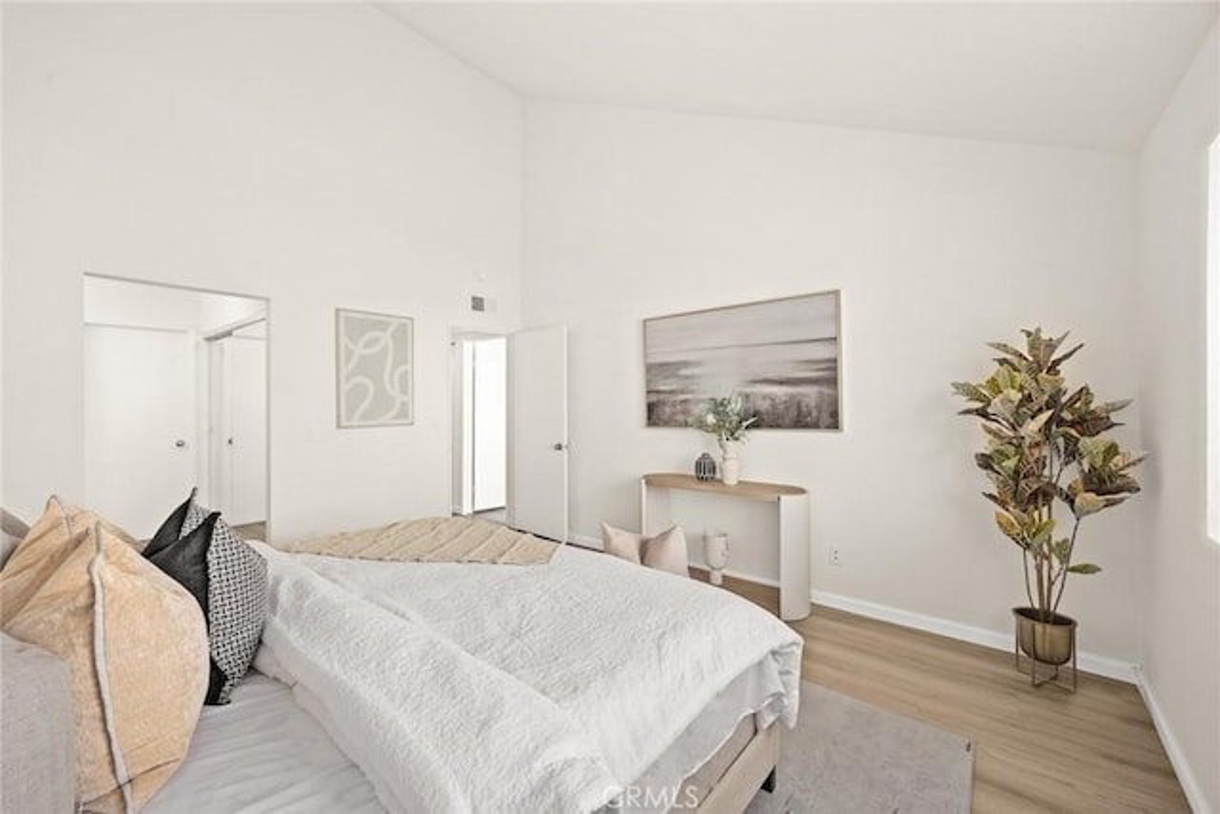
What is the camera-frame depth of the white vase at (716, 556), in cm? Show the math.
Opposite edges: (716, 532), (716, 585)
Real span across the line of sight ≈ 36.0 cm
Span in pixels = 585 - 532 = 53 px
Focal length ≈ 520 px
Depth = focal length · real span / span in pixels = 520 · 36.0 / 53 = 353.2 cm
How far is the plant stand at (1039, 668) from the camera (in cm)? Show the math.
Opposite edges: (1014, 665), (1077, 665)
Real span across the line of sight ≈ 29.4 cm
Span in pixels = 1077 - 1014 = 63 px
Depth = focal length · real span / span in pixels = 520 · 29.4 / 63 = 242.7 cm
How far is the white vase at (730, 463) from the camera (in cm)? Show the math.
Opposite edges: (730, 440), (730, 486)
Real span across the line of sight ≈ 30.6 cm
Span in pixels = 486 - 440 = 46 px
Depth = focal length · real span / span in pixels = 520 · 30.6 / 46 = 345.9 cm
